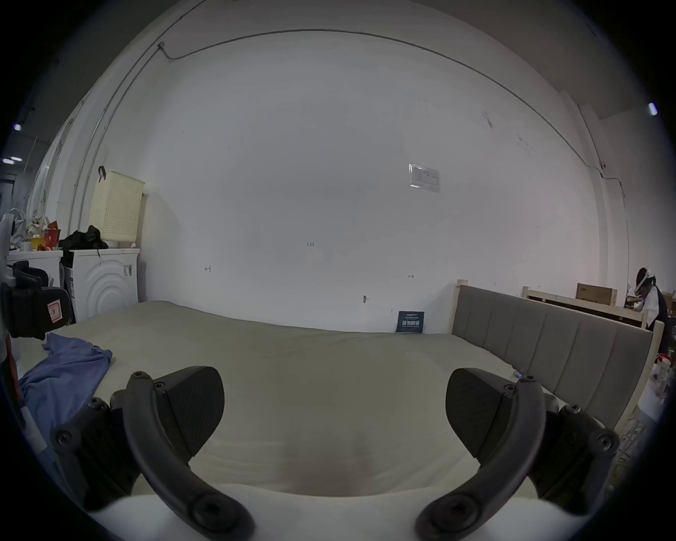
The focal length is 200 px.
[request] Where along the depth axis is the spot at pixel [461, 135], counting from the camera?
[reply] 112.2cm.
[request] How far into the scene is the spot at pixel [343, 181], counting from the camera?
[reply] 109.9cm.
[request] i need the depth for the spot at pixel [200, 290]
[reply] 108.3cm.
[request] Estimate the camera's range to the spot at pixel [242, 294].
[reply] 110.1cm.
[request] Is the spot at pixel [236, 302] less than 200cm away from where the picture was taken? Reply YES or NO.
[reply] YES.
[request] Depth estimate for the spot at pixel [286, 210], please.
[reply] 109.0cm.
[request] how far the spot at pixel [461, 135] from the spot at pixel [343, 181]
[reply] 106.9cm.
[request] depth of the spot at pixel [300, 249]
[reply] 111.1cm.
